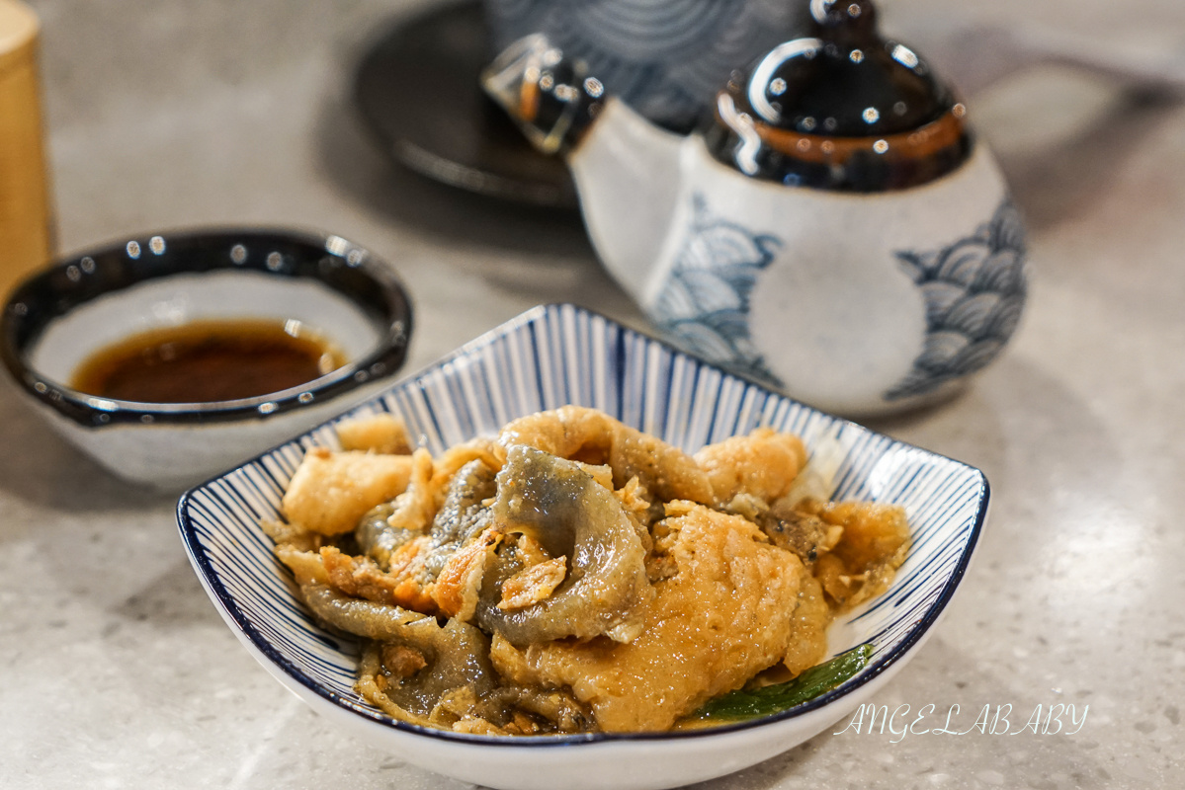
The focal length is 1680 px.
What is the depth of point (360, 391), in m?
0.33
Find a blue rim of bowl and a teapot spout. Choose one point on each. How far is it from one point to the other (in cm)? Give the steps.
Blue rim of bowl: at (585, 737), depth ≈ 23.6 cm
Teapot spout: at (595, 152), depth ≈ 37.0 cm
Offset in the image plane ≈ 10.2 cm
Depth offset = 37.0 − 23.6 = 13.4 cm
Straight-line distance = √(offset in the image plane² + depth offset²) = √(10.2² + 13.4²) = 16.8 cm
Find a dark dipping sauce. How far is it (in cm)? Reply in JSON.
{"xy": [208, 362], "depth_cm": 37.2}
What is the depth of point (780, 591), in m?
0.27
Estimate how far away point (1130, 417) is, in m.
0.38
